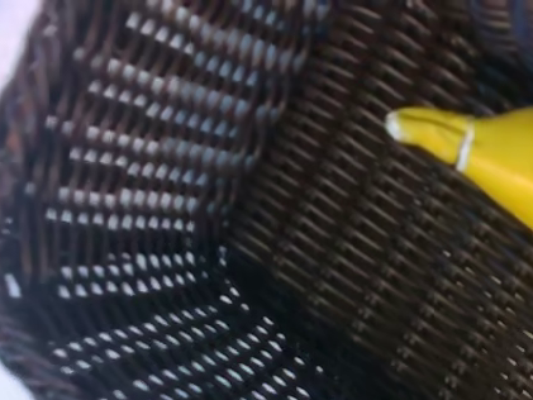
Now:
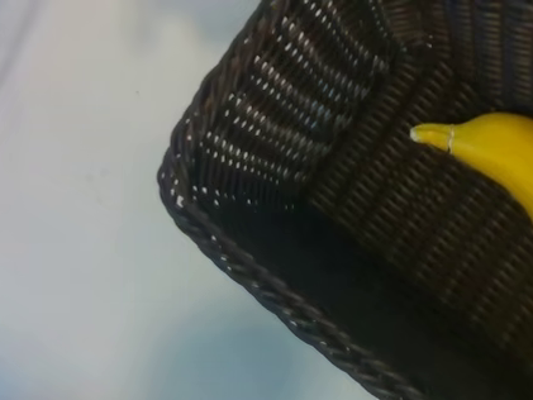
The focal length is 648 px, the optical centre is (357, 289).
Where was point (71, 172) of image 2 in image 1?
out of view
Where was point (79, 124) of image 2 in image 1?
out of view
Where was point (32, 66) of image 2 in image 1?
out of view
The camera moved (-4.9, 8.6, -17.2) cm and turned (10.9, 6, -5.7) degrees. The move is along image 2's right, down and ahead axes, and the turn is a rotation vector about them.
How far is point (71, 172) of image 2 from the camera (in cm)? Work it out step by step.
In image 1: out of view, so can't triangulate
Depth by eye ≈ 52.8 cm
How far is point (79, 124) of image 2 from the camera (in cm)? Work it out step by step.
In image 1: out of view, so can't triangulate
Depth by eye ≈ 53.4 cm
